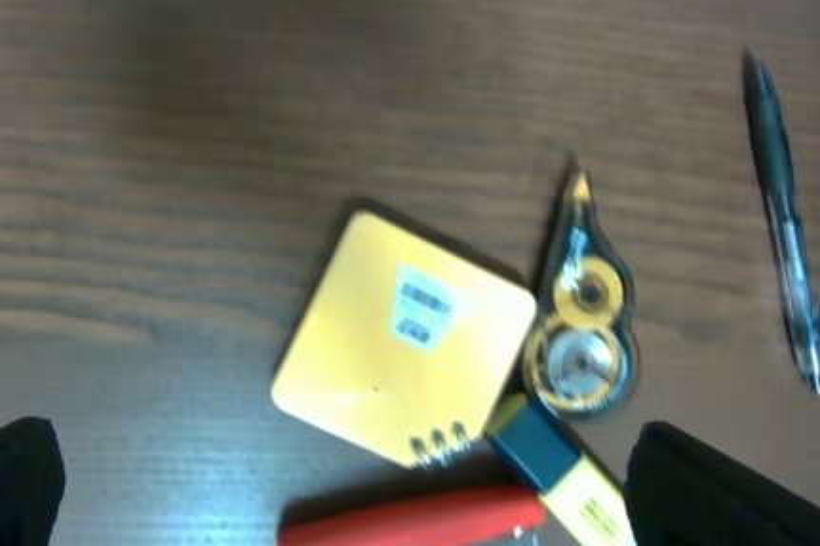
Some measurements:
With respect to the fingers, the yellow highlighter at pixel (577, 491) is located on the right.
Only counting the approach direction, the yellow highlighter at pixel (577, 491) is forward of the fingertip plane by 10 cm.
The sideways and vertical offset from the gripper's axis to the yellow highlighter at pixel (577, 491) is 9 cm to the right and 12 cm down.
